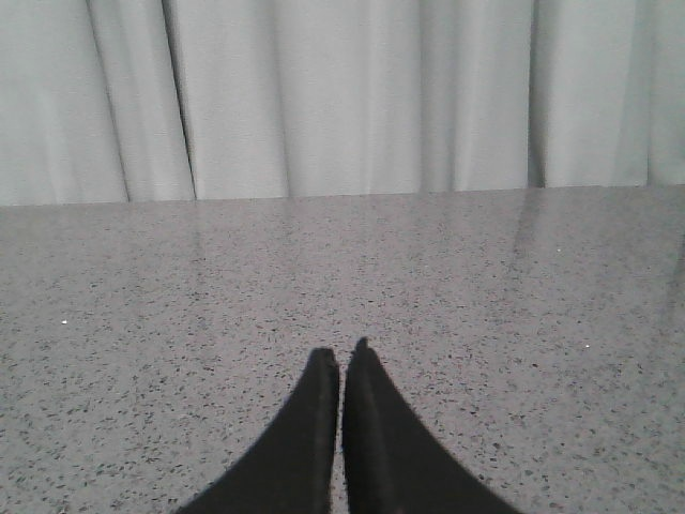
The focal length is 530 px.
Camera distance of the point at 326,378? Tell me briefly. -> Approximately 9.7 centimeters.
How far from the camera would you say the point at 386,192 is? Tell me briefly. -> It's about 62.2 centimeters away.
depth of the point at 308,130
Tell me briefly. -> 60.9 centimeters from the camera.
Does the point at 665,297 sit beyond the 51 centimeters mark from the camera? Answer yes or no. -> no
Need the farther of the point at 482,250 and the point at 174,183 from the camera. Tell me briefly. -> The point at 174,183 is farther.
